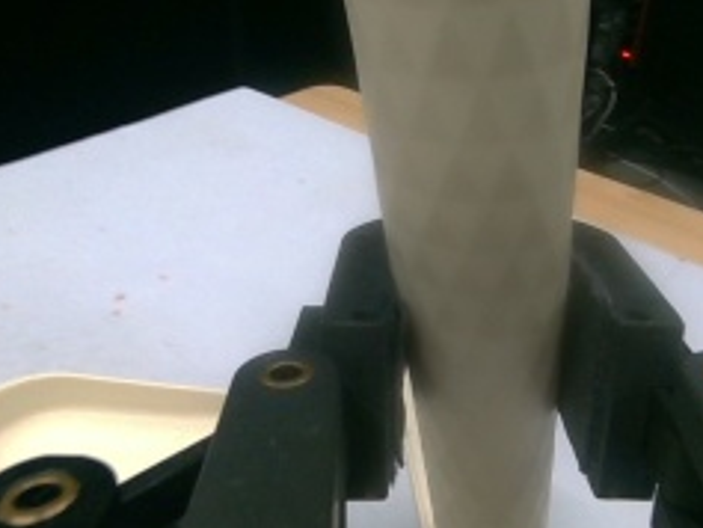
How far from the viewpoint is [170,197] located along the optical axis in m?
0.42

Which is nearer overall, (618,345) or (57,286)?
(618,345)

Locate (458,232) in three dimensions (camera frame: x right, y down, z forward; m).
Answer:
(0.012, -0.004, 0.073)

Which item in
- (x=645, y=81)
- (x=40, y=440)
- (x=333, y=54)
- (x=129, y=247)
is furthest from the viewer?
(x=645, y=81)

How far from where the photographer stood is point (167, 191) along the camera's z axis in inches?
16.86

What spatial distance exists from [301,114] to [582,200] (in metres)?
0.23

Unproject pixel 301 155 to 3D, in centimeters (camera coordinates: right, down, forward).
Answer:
(-3.4, -7.7, 46.4)

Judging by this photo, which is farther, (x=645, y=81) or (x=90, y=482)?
(x=645, y=81)

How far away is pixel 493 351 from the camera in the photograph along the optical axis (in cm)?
8.1

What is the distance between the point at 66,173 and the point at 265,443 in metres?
0.44

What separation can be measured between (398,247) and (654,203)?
16.12 inches

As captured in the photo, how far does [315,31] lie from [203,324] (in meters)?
1.28

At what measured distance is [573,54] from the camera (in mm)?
64

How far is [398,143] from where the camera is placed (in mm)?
71

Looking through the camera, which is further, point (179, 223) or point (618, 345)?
point (179, 223)

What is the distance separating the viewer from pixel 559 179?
71mm

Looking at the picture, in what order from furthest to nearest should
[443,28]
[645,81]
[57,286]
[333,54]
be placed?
1. [645,81]
2. [333,54]
3. [57,286]
4. [443,28]

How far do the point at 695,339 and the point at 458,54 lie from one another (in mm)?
286

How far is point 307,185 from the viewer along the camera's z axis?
0.43 meters

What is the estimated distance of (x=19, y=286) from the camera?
348 mm

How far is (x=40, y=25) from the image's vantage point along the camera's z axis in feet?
3.52

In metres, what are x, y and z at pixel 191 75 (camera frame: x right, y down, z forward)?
(-0.312, -0.373, 1.307)

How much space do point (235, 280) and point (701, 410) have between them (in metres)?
0.30
